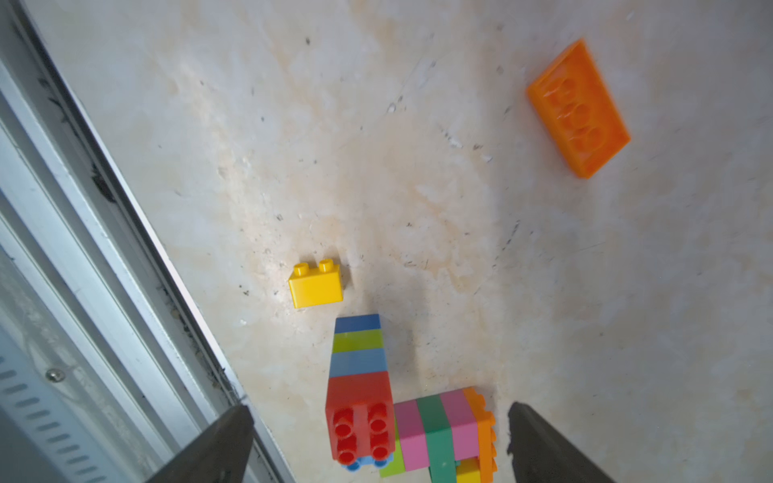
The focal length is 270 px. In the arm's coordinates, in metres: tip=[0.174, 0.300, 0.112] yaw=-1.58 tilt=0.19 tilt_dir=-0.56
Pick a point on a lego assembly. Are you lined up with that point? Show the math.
Lego assembly: pixel (440, 431)
Where the gripper would land: (369, 289)
Gap right in the picture ≈ 0.049 m
Gap up in the picture ≈ -0.091 m
Picture right, in the arm's axes = (cos(yaw), sin(yaw)) = (cos(-1.58), sin(-1.58)) = (-0.009, -1.000)
Picture up, in the arm's axes = (-sin(yaw), cos(yaw)) = (1.000, -0.009)
Move = gap right × picture right + gap up × picture up = 0.049 × (-0.009, -1.000) + (-0.091) × (1.000, -0.009) = (-0.091, -0.048) m
Target = tip + move = (0.174, 0.300) + (-0.091, -0.048) = (0.083, 0.252) m
Length of the move = √((-0.091)² + (-0.048)²) = 0.103 m
Lined up (within 0.02 m)? 0.103 ≥ 0.02, so no
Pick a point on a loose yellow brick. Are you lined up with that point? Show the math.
Loose yellow brick: pixel (316, 283)
Where the gripper would land: (369, 289)
Gap right in the picture ≈ -0.033 m
Gap up in the picture ≈ 0.011 m
Picture right, in the arm's axes = (cos(yaw), sin(yaw)) = (cos(-1.58), sin(-1.58)) = (-0.009, -1.000)
Picture up, in the arm's axes = (-sin(yaw), cos(yaw)) = (1.000, -0.009)
Move = gap right × picture right + gap up × picture up = -0.033 × (-0.009, -1.000) + 0.011 × (1.000, -0.009) = (0.011, 0.033) m
Target = tip + move = (0.174, 0.300) + (0.011, 0.033) = (0.185, 0.333) m
Length of the move = √(0.011² + 0.033²) = 0.035 m
Lined up (within 0.02 m)? 0.035 ≥ 0.02, so no
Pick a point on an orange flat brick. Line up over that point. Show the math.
Orange flat brick: pixel (579, 110)
Where the gripper would land: (369, 289)
Gap right in the picture ≈ 0.119 m
Gap up in the picture ≈ 0.106 m
Picture right, in the arm's axes = (cos(yaw), sin(yaw)) = (cos(-1.58), sin(-1.58)) = (-0.009, -1.000)
Picture up, in the arm's axes = (-sin(yaw), cos(yaw)) = (1.000, -0.009)
Move = gap right × picture right + gap up × picture up = 0.119 × (-0.009, -1.000) + 0.106 × (1.000, -0.009) = (0.105, -0.120) m
Target = tip + move = (0.174, 0.300) + (0.105, -0.120) = (0.279, 0.180) m
Length of the move = √(0.105² + (-0.120)²) = 0.159 m
Lined up before the move (within 0.02 m)? 0.159 ≥ 0.02, so no
